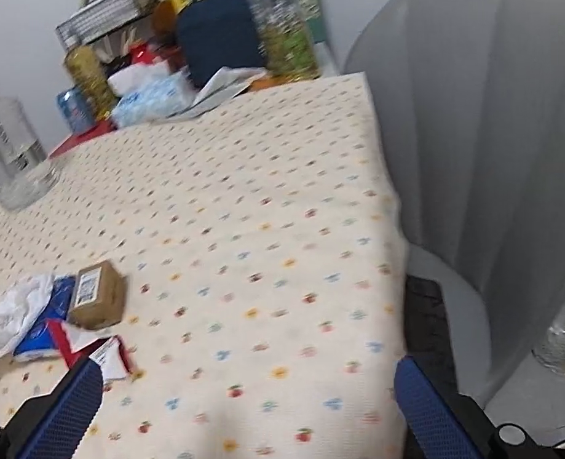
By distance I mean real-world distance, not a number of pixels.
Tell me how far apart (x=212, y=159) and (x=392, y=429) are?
35.3 centimetres

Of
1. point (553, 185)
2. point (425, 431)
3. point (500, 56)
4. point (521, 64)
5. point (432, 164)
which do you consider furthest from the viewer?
point (432, 164)

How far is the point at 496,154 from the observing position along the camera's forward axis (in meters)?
0.452

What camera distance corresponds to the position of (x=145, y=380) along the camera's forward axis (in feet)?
0.679

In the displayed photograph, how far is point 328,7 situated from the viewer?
88.0 centimetres

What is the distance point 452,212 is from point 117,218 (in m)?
0.495

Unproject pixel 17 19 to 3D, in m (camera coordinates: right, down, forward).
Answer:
(-0.844, -0.716, 0.875)

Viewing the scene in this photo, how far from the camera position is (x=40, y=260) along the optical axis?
356 millimetres

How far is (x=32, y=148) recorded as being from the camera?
502 mm

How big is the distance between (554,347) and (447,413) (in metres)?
0.971

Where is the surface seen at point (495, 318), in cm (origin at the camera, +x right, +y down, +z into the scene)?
(30.8, 12.1, 47.1)

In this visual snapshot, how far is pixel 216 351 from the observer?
21.5 centimetres

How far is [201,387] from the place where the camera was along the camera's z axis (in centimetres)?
19.6

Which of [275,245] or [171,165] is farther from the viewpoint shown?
[171,165]

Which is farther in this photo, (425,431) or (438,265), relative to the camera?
(438,265)

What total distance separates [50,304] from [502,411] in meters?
0.967

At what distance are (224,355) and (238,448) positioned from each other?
61mm

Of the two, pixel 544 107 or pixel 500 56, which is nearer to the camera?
pixel 544 107

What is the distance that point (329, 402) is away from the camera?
17.4 centimetres

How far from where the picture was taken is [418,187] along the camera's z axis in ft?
2.021

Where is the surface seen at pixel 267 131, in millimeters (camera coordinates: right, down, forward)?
(-17, -120, 455)

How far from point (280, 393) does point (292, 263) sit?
0.098 meters

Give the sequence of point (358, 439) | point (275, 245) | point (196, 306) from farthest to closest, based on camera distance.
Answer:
point (275, 245)
point (196, 306)
point (358, 439)
